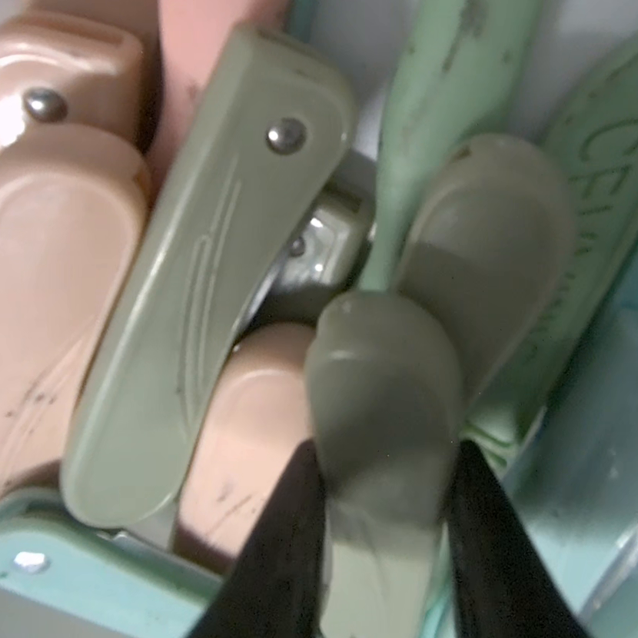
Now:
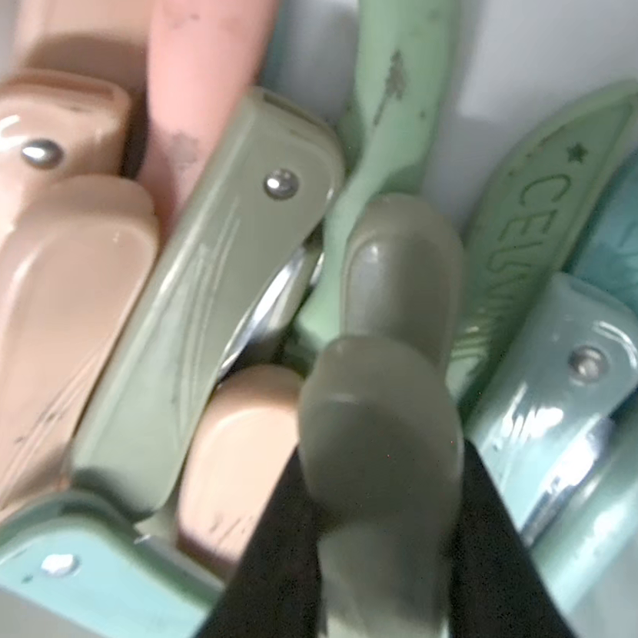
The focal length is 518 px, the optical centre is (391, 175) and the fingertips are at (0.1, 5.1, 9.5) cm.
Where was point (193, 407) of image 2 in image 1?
[200, 395]
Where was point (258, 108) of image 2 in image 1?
[254, 44]
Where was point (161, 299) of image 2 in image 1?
[155, 274]
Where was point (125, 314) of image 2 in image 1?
[115, 290]
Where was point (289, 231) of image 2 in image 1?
[297, 193]
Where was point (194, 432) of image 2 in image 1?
[203, 416]
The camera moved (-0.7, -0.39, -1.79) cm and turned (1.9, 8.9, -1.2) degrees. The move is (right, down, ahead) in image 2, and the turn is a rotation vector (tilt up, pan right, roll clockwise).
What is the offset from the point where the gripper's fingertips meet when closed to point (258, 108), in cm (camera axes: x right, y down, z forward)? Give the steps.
Same point in image 1: (254, 44)
Lens distortion: small
Without the rotation = (254, 44) rotated by (-1.9, -8.9, 1.2) degrees = (168, 52)
Shift in x = 168 - 258 = -90 px
Pixels from centre = 168 - 391 = -223 px
Depth = (focal length × move right - pixels from centre × move ahead) / shift = (518 × (-0.7) - (-223) × (-1.79)) / (-90) = (-362.6 - 399.17) / (-90) = -761.77 / (-90) = 8.5 cm
Right of the camera = (x - centre x) × depth / focal length = (258 - 391) × 8.5 / 518 = -2.2 cm
Down from the camera = (y - centre y) × depth / focal length = (108 - 175) × 8.5 / 518 = -1.1 cm
From the fingertips = (right, down, depth) - fingertips = (-2.2, -1.1, 8.5) - (0.1, 5.1, 9.5) = (-2.3, -6.2, -1.0) cm
Between the fingers? no
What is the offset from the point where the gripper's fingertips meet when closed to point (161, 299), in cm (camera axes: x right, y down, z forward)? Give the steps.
Same point in image 1: (155, 274)
Lens distortion: small
Without the rotation = (155, 274) rotated by (-1.9, -8.9, 1.2) degrees = (45, 295)
Shift in x = 45 - 161 = -116 px
Pixels from centre = 45 - 391 = -346 px
Depth = (focal length × move right - pixels from centre × move ahead) / shift = (518 × (-0.7) - (-346) × (-1.79)) / (-116) = (-362.6 - 619.34) / (-116) = -981.94 / (-116) = 8.5 cm
Right of the camera = (x - centre x) × depth / focal length = (161 - 391) × 8.5 / 518 = -3.8 cm
Down from the camera = (y - centre y) × depth / focal length = (299 - 175) × 8.5 / 518 = 2.0 cm
From the fingertips = (right, down, depth) - fingertips = (-3.8, 2.0, 8.5) - (0.1, 5.1, 9.5) = (-3.9, -3.1, -1.0) cm
Between the fingers? no
